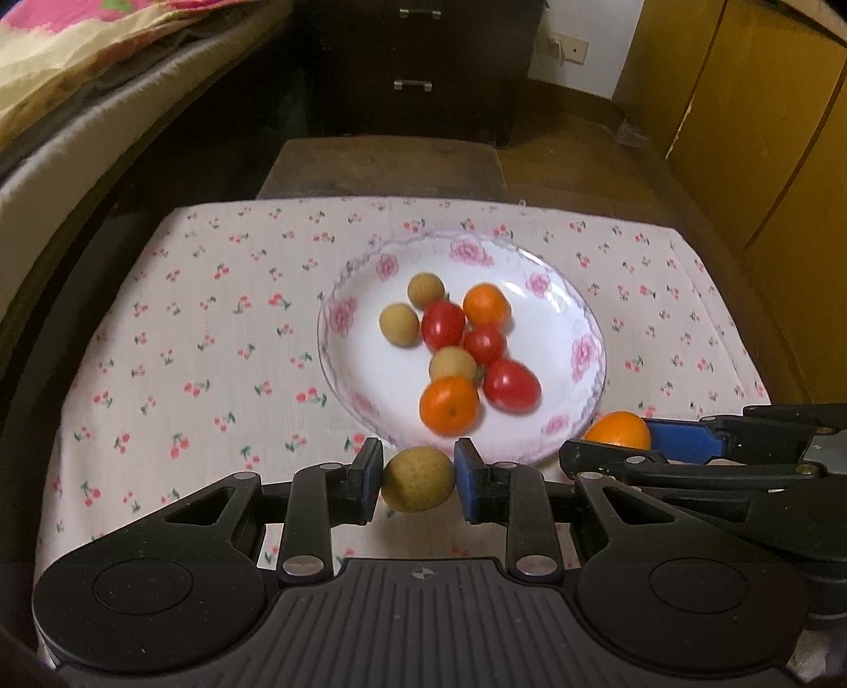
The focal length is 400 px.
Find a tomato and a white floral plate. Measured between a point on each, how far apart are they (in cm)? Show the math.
Tomato: pixel (513, 390), depth ≈ 23.3 cm
White floral plate: pixel (377, 380), depth ≈ 25.1 cm
Difference across the image ≈ 8.3 cm
Depth difference = 25.1 - 23.3 = 1.8 cm
Straight-line distance = √(difference across the image² + depth difference²) = √(8.3² + 1.8²) = 8.5 cm
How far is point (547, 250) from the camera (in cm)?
35.1
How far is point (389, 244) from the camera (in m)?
0.286
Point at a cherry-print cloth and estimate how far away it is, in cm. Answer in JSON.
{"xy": [198, 383], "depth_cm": 24.3}
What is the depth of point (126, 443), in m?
0.209
